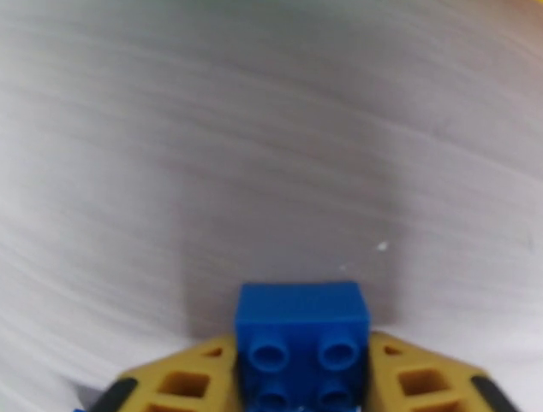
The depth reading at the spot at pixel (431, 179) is 8.8 cm.
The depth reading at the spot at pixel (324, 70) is 8.2 cm.
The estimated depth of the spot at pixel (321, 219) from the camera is 9.1 cm.
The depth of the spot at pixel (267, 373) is 8.1 cm.
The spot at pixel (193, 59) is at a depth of 8.1 cm.
